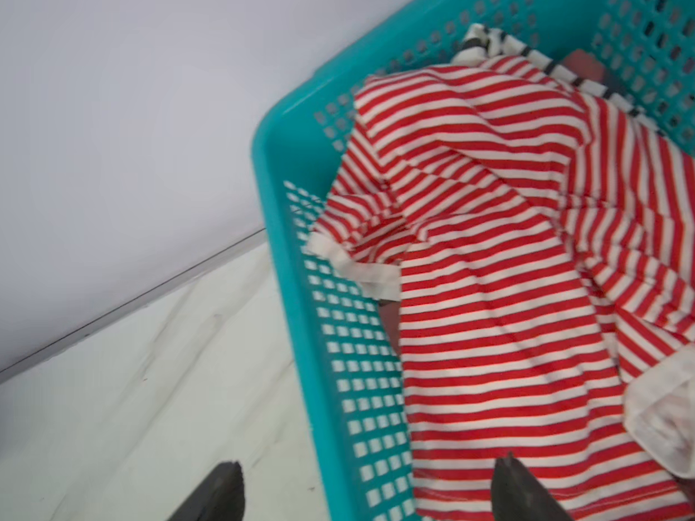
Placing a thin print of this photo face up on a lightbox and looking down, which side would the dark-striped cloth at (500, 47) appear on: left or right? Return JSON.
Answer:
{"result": "right"}
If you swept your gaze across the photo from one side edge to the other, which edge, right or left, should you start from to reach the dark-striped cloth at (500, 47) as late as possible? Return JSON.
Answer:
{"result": "left"}
